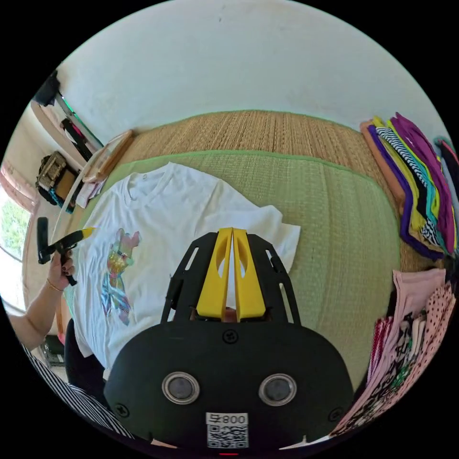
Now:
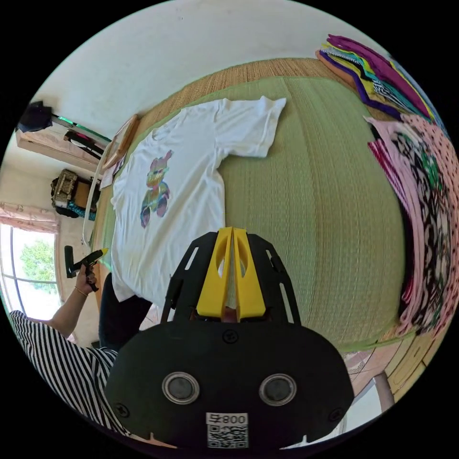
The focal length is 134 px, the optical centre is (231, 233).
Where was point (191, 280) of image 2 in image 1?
on the gripper
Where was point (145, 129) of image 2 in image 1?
[131, 160]
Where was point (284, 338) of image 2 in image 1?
on the gripper
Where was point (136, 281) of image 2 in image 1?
[101, 357]
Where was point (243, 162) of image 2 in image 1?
hidden
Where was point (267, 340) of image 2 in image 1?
on the gripper
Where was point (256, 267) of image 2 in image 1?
on the gripper
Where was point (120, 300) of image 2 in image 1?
[84, 354]
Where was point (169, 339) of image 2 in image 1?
on the gripper
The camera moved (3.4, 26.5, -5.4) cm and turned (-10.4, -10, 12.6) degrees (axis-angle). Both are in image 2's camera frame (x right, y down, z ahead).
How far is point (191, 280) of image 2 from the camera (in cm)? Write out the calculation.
Same point in image 1: it moves with the camera, so can't triangulate
Estimated depth ≈ 7.2 cm
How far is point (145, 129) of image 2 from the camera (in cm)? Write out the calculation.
Same point in image 1: (131, 160)
Lens distortion: too large to triangulate
Estimated depth ≈ 52.0 cm
